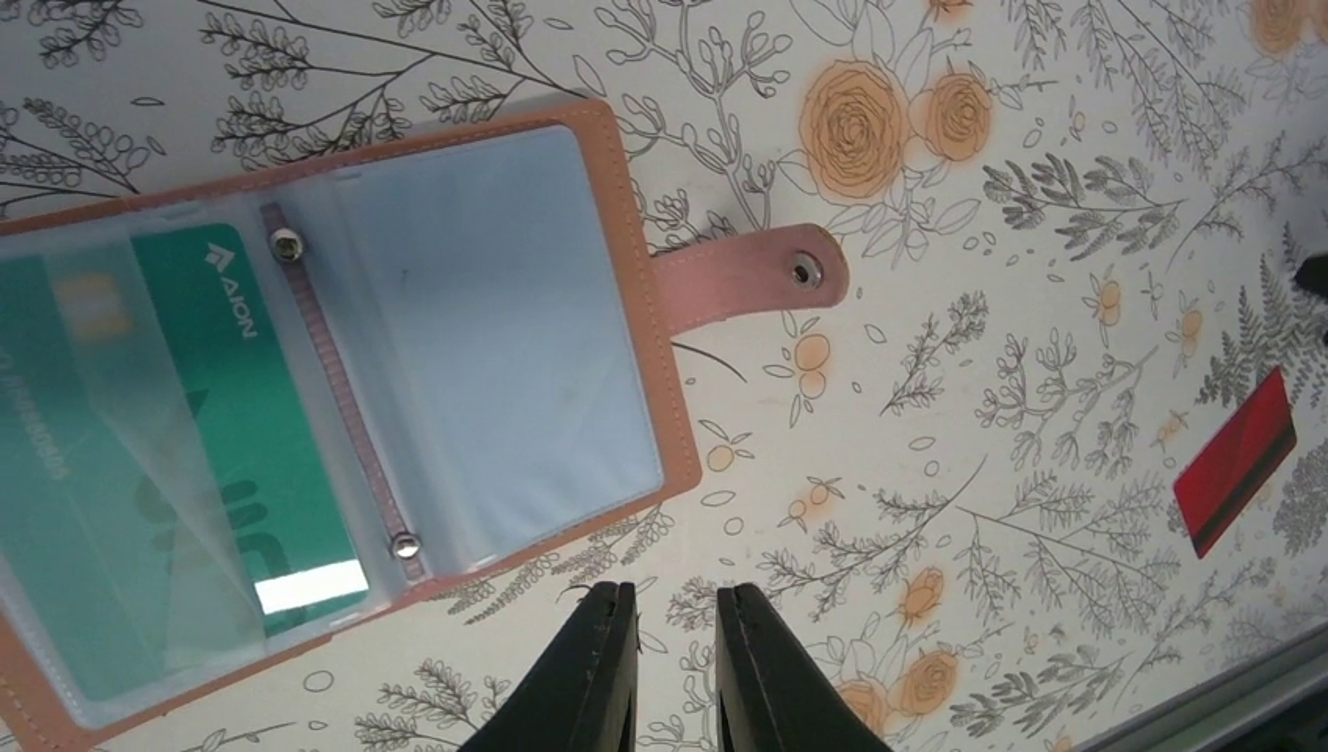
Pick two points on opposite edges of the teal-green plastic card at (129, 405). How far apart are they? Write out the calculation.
Real span ≈ 8.5 cm
Edge pixels: (82, 246), (206, 662)
Span in the image = √((206 - 82)² + (662 - 246)²) = 434 px
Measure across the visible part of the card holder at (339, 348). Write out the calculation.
Real span ≈ 10.3 cm
Edge pixels: (353, 154), (444, 588)
Span in the image = √((444 - 353)² + (588 - 154)²) = 443 px
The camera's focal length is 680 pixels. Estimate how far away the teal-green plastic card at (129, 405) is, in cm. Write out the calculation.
Distance from the camera = focal length × real span / span in the image = 680 × 8.5 / 434 = 13.3 cm
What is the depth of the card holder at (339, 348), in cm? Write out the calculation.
Distance from the camera = focal length × real span / span in the image = 680 × 10.3 / 443 = 15.8 cm
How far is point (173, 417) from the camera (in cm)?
12.9
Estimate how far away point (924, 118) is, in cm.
20.6
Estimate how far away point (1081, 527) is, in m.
0.278
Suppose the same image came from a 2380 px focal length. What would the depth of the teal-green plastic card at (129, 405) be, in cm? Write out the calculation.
Distance from the camera = focal length × real span / span in the image = 2380 × 8.5 / 434 = 46.6 cm
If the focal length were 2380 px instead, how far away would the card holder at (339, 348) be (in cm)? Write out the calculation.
Distance from the camera = focal length × real span / span in the image = 2380 × 10.3 / 443 = 55.3 cm
